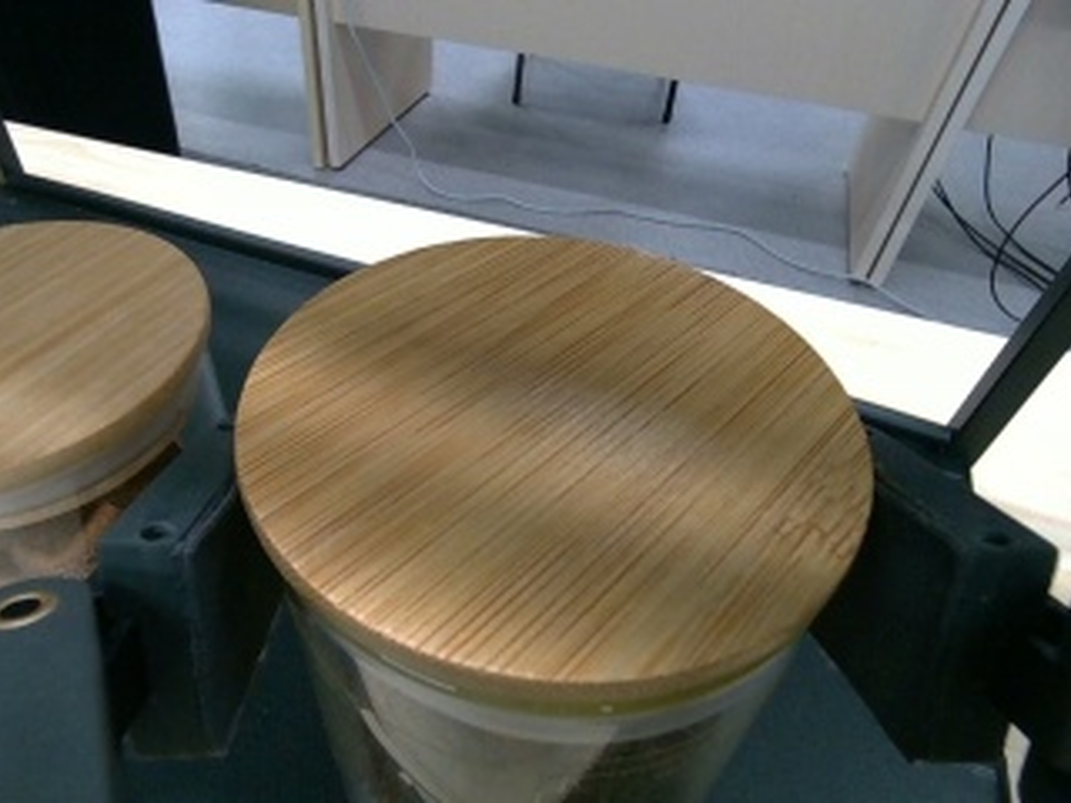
The camera's distance to the wooden lid at (557, 476) comes out to 6.2 cm.
The width across the wooden lid at (557, 476) works out to 5.5 cm.
